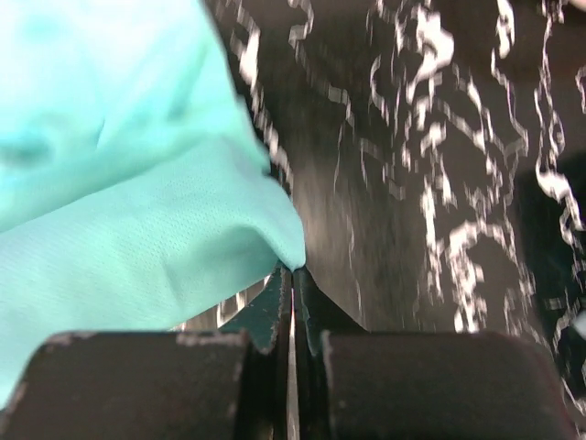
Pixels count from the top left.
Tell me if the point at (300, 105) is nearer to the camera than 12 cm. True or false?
false
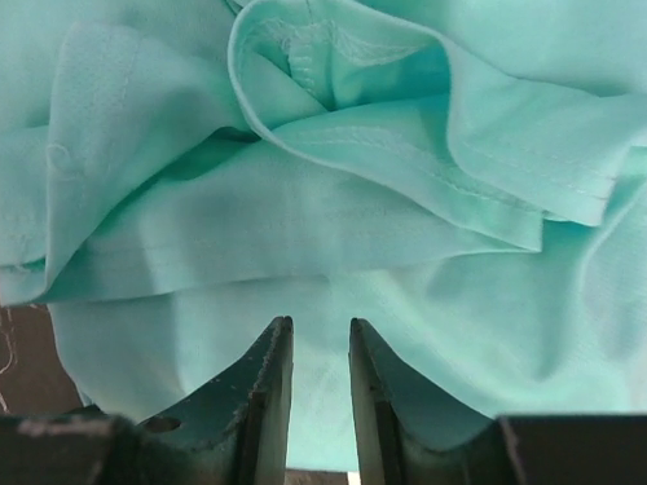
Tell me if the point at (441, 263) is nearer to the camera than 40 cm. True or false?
true
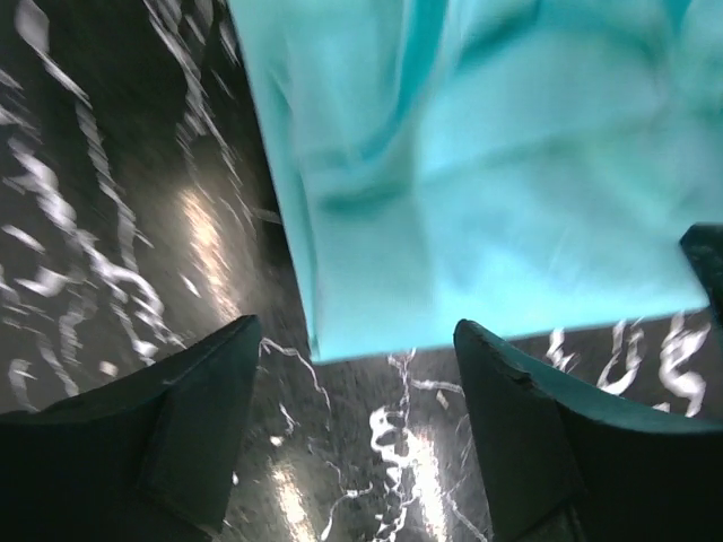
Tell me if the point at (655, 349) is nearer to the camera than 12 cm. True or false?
false
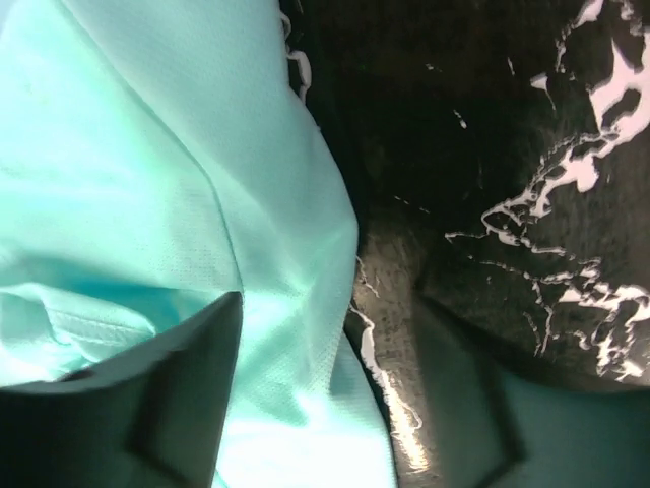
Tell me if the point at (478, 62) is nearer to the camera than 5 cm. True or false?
false
